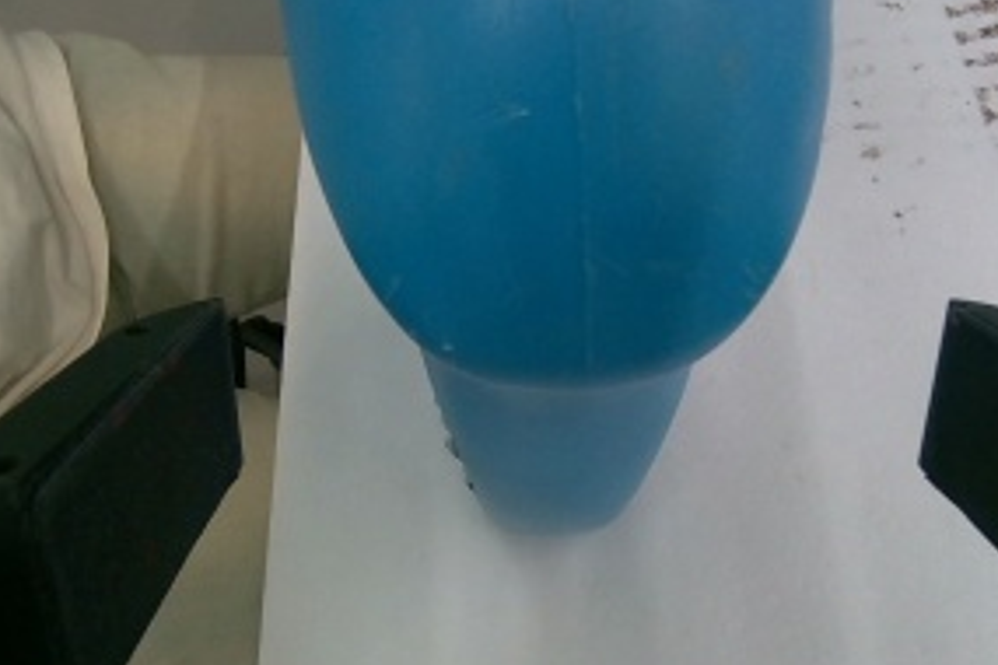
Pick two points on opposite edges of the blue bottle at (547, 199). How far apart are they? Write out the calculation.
Real span ≈ 4.4 cm
Edge pixels: (327, 199), (807, 199)
Span in the image = 807 - 327 = 480 px
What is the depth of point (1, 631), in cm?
6.1
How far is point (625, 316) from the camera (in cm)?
6.6
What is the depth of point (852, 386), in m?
0.206
